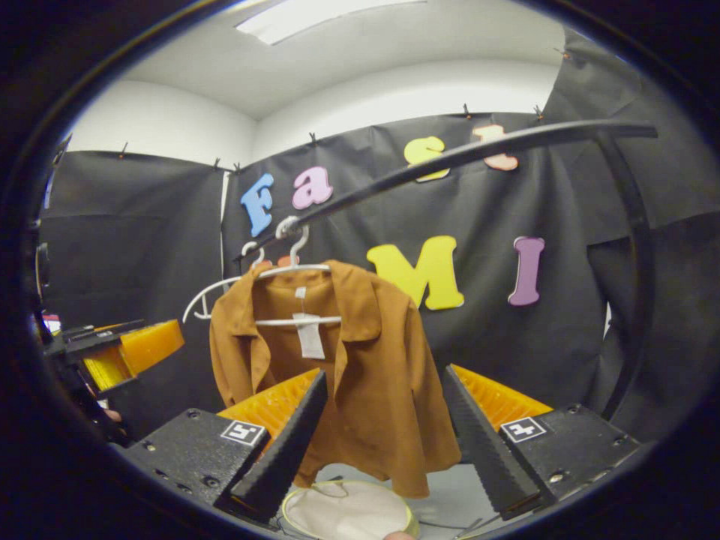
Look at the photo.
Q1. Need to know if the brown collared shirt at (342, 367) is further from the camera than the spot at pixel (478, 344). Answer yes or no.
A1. No

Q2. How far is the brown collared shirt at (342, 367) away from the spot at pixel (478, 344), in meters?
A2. The distance is about 0.717 meters.

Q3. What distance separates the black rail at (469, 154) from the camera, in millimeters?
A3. About 166 millimeters from the camera.

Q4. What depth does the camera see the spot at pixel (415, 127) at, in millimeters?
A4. About 935 millimeters.

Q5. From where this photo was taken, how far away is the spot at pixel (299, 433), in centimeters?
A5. Its depth is about 8.1 centimeters.

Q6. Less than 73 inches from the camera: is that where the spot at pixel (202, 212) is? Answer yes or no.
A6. Yes

